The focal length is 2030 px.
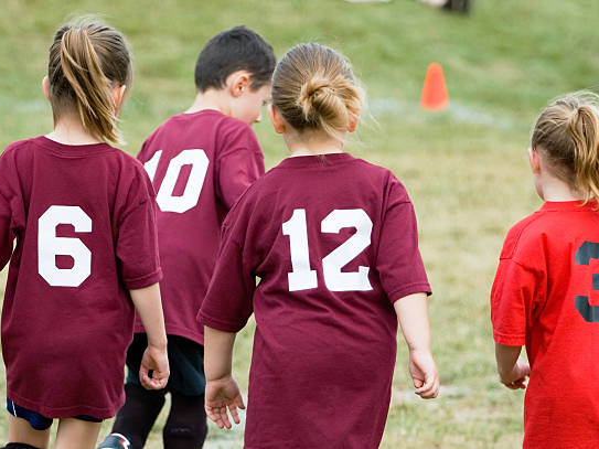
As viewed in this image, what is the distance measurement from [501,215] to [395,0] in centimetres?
2300

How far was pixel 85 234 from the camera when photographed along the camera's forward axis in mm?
5985

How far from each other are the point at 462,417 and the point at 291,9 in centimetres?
2905

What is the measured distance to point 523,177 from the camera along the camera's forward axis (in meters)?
22.4

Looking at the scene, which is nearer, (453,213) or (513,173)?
(453,213)

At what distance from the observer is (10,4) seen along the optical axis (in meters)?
36.1

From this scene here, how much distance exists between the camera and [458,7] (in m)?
41.5

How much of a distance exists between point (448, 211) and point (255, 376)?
45.5 feet

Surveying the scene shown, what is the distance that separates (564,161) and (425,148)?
19421mm

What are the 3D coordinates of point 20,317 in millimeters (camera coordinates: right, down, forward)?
(-824, 273, 5982)

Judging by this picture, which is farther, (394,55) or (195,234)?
(394,55)

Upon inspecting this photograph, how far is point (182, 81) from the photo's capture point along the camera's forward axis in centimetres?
3113

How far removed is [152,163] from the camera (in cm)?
763

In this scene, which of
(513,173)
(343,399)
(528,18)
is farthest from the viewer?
(528,18)

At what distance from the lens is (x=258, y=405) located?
5625 mm

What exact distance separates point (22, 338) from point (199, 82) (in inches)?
90.8

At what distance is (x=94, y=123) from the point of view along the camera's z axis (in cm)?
603

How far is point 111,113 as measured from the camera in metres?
6.09

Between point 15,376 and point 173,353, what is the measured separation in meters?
1.48

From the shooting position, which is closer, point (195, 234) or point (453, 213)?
point (195, 234)

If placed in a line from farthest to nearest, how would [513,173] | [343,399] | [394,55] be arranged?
[394,55]
[513,173]
[343,399]

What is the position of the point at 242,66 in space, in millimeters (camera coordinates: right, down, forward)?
(-227, -623, 8008)

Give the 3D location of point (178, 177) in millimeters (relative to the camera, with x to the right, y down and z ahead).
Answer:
(-446, -175, 7458)
